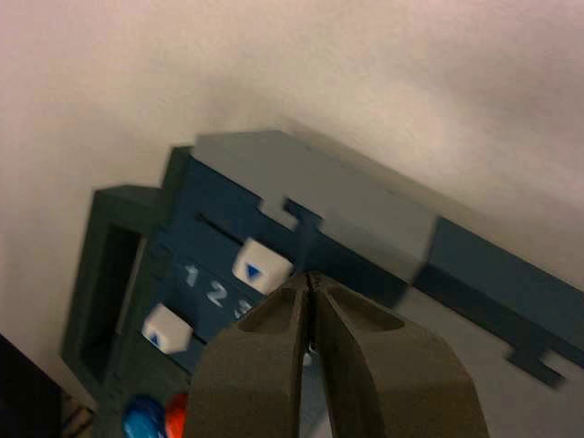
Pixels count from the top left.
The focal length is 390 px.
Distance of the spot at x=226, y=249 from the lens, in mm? About 162 mm
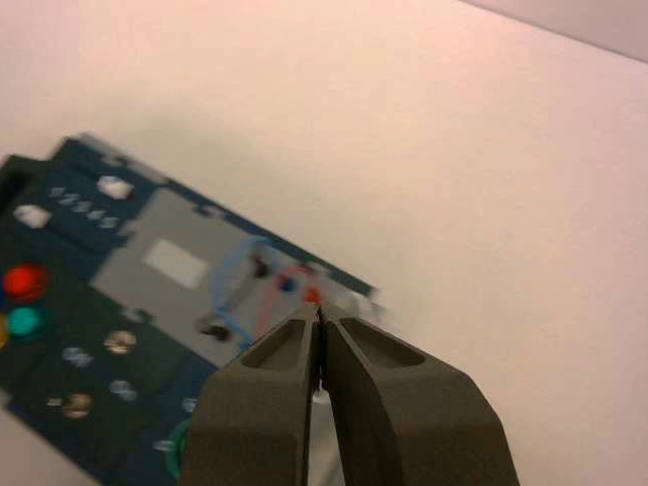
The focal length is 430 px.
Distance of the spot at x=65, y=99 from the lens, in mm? About 490 mm
